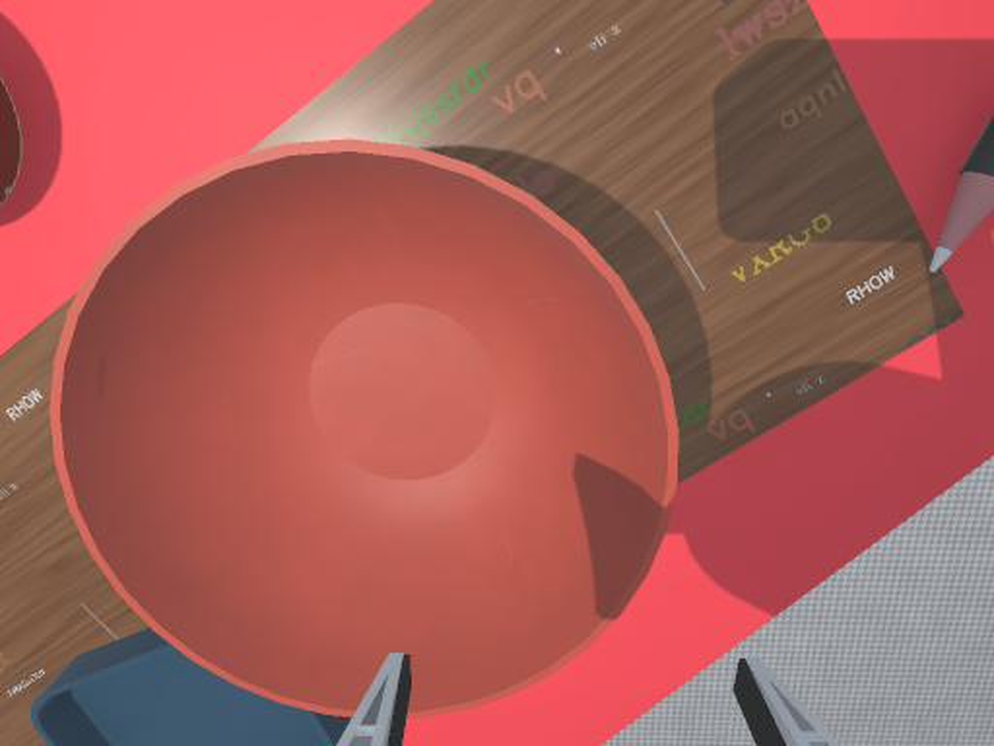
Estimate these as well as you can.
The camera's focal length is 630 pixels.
Is the separation between the tray near x=165, y=704 and the tool tip below 500 millimeters? Write 1 for yes and 0 for no.
Answer: 1
Is the separation between the bowl near x=364, y=426 and the tool tip below 400 millimeters? Write 1 for yes and 0 for no.
Answer: 1
Is the separation between the surface at x=571, y=426 and the tool tip below 60 millimeters? Write 1 for yes and 0 for no.
Answer: 0
Is the separation between the surface at x=734, y=290 and the tool tip below 300 millimeters? Write 1 for yes and 0 for no.
Answer: 1
